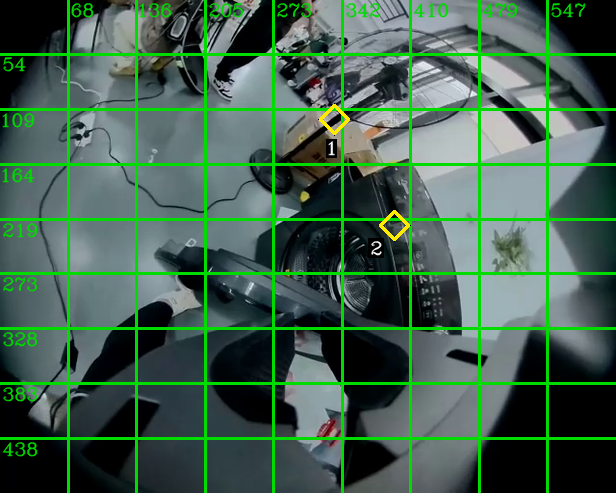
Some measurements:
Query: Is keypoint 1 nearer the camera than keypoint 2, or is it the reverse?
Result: keypoint 2
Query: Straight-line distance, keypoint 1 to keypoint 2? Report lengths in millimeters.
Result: 804 millimeters
